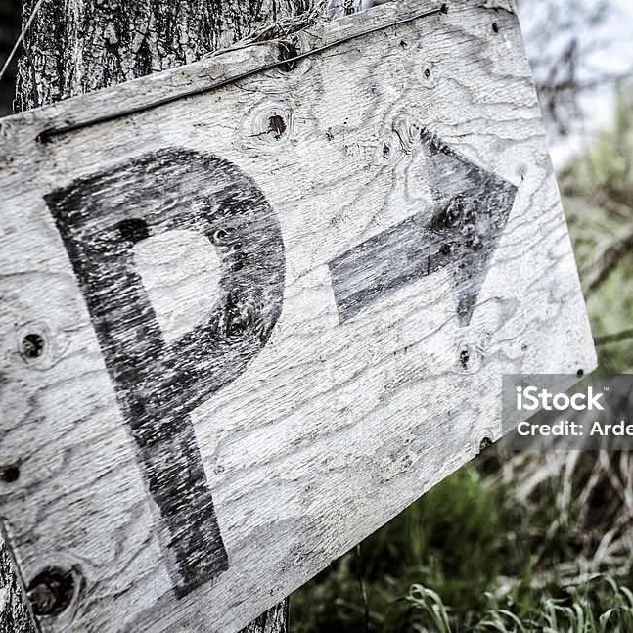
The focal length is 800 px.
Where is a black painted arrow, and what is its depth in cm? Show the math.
Pixel: (430, 236)
Edge pixels: (338, 314), (504, 180)
Size in pixels = sqrt((504 - 338)^2 + (314 - 180)^2) = 213 px
Physical size: about 20.6 cm
Depth = focal length * physical size / size in pixels = 800 * 20.6 / 213 = 77.4 cm
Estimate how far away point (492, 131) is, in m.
0.807
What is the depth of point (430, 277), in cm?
76.3
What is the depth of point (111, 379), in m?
0.604
